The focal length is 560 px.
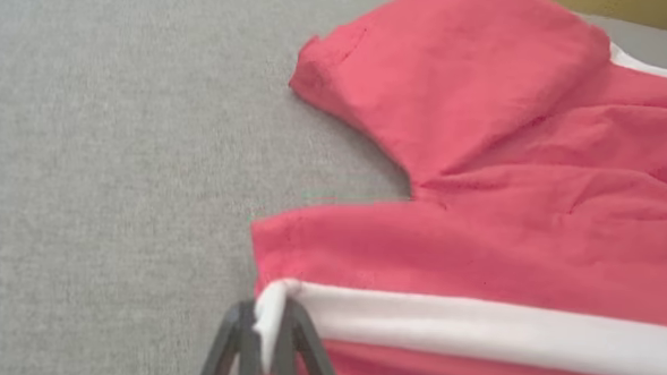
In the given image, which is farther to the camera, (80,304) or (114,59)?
(114,59)

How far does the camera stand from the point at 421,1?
337mm

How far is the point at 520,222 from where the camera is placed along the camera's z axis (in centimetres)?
25.9

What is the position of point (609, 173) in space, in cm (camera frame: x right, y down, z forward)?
(13.3, -0.6, 28.8)

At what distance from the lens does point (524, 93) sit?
30.7cm

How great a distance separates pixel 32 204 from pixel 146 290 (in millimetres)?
60

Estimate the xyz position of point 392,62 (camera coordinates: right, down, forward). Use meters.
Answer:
(0.029, -0.063, 0.300)

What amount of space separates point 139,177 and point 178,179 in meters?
0.02

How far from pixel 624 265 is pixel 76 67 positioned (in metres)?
0.27

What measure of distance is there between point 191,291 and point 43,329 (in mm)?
53

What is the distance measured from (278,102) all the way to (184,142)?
6.0 centimetres

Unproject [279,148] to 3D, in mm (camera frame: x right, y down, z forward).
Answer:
(-26, -18, 266)

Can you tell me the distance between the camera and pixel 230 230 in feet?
0.74

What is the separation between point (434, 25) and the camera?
12.83 inches

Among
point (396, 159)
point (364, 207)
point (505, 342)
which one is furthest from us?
point (396, 159)

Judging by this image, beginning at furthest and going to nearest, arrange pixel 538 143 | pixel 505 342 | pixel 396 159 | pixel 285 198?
pixel 538 143 → pixel 396 159 → pixel 285 198 → pixel 505 342

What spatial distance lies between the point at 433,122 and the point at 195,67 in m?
0.13

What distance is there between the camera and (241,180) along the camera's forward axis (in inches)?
9.66

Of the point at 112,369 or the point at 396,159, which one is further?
the point at 396,159

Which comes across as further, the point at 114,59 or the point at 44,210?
the point at 114,59

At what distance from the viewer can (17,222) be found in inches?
7.82

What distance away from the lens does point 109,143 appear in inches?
9.45

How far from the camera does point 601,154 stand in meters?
0.31
